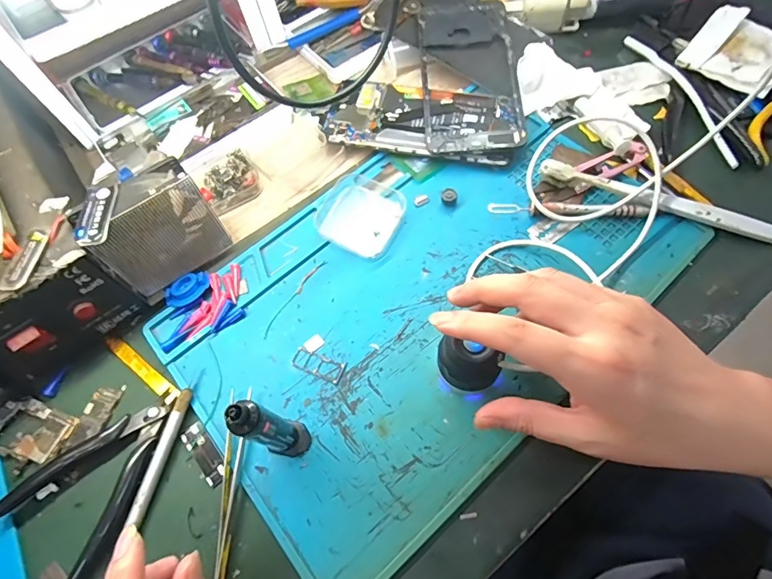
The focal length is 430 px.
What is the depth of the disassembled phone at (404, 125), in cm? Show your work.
Opposite edges: (319, 113), (526, 139)
Physical size across the view ≈ 19.2 cm
Size in the image = √((526 − 319)² + (139 − 113)²) = 209 px
Depth = focal length × physical size ÷ size in the image = 430 × 19.2 ÷ 209 = 39.5 cm
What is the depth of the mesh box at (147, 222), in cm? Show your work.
Opposite edges: (95, 258), (196, 184)
Physical size across the view ≈ 9.3 cm
Size in the image = √((196 − 95)² + (258 − 184)²) = 125 px
Depth = focal length × physical size ÷ size in the image = 430 × 9.3 ÷ 125 = 32.0 cm
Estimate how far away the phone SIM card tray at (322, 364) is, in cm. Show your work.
Opposite edges: (293, 356), (343, 375)
Physical size across the view ≈ 3.9 cm
Size in the image = √((343 − 293)² + (375 − 356)²) = 53 px
Depth = focal length × physical size ÷ size in the image = 430 × 3.9 ÷ 53 = 31.6 cm
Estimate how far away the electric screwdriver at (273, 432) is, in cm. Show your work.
Opposite edges: (225, 409), (309, 447)
Physical size across the view ≈ 5.4 cm
Size in the image = √((309 − 225)² + (447 − 409)²) = 92 px
Depth = focal length × physical size ÷ size in the image = 430 × 5.4 ÷ 92 = 25.2 cm
